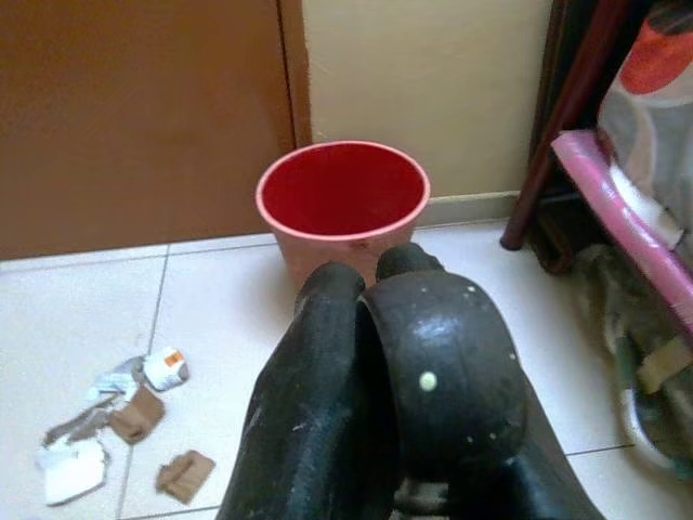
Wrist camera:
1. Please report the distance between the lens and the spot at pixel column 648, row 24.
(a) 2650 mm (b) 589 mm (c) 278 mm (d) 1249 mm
(b)
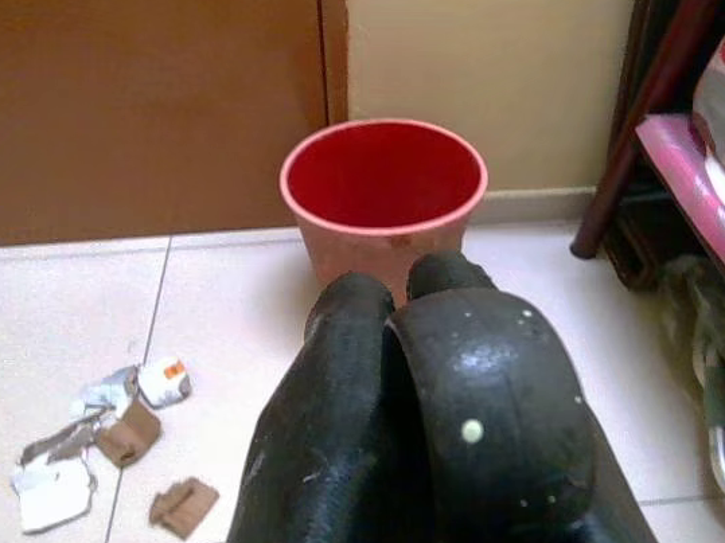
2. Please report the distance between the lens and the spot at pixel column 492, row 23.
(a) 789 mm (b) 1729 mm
(a)
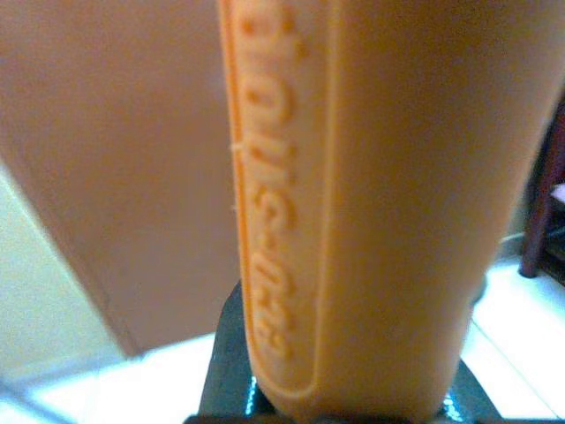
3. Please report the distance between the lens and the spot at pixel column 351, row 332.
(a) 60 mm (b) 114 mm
(a)
